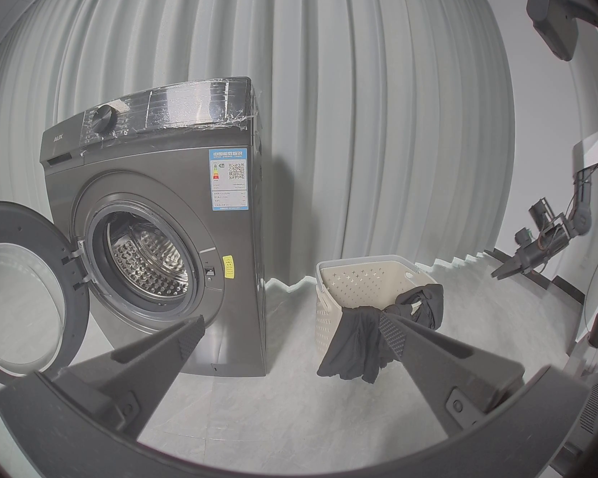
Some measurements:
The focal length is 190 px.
### Tell me: the spot at column 340, row 238 or the spot at column 203, row 149, which is nearer the camera? Use a full sentence.
Measured from the camera, the closer of the spot at column 340, row 238 and the spot at column 203, row 149 is the spot at column 203, row 149.

### Of the spot at column 359, row 384 and the spot at column 170, row 212, which has the smaller depth? Use a full sentence.
The nearer to the camera, of the spot at column 359, row 384 and the spot at column 170, row 212, is the spot at column 170, row 212.

### Work out how far the spot at column 391, row 69 is from the camera's viewpoint. Use a full sentence.
The spot at column 391, row 69 is at a depth of 0.683 metres.

### Estimate the camera's range to the spot at column 452, row 306. Use a full sentence.
The depth at the spot at column 452, row 306 is 0.883 metres.

### distance from camera to the spot at column 126, row 297? Use a full sentence.
The spot at column 126, row 297 appears at a camera distance of 0.396 metres.

